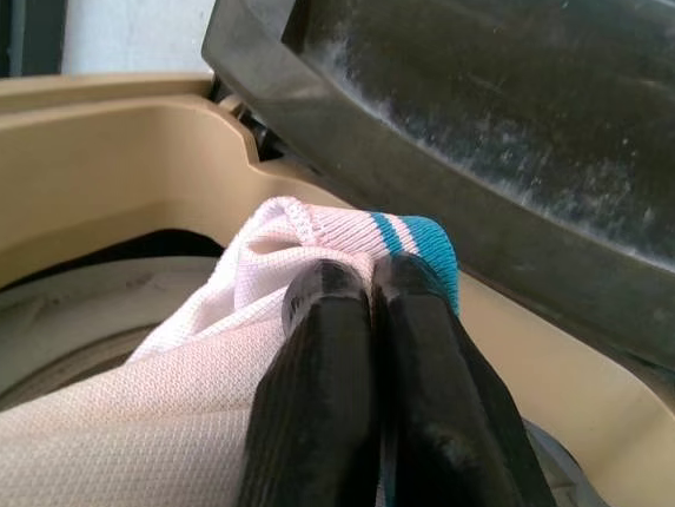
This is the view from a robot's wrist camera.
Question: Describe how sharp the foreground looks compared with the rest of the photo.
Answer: The dark shapes in the foreground look somewhat blurry, while the fabric behind them is sharper.

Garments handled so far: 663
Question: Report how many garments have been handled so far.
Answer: 663 garments

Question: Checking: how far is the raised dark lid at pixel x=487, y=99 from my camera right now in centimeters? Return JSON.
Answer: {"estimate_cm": 28}

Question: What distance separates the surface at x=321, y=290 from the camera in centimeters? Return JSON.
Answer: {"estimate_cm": 8}

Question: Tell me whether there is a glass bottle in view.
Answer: No, there is no glass bottle in view.

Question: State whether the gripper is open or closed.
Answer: Closed, or nearly so

